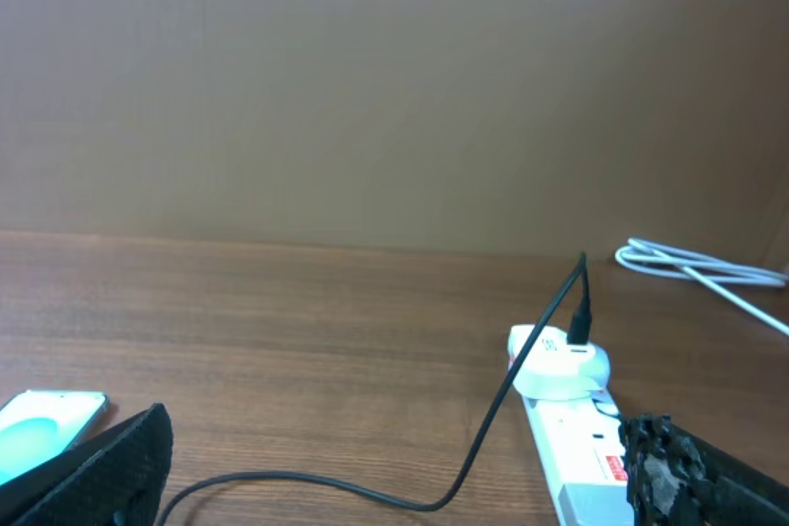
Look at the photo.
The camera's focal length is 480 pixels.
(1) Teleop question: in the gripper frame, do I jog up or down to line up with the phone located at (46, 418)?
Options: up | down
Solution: down
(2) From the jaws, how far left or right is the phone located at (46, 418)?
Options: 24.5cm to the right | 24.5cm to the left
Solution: 24.5cm to the left
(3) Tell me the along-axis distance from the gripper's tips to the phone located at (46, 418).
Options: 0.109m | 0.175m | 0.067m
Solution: 0.175m
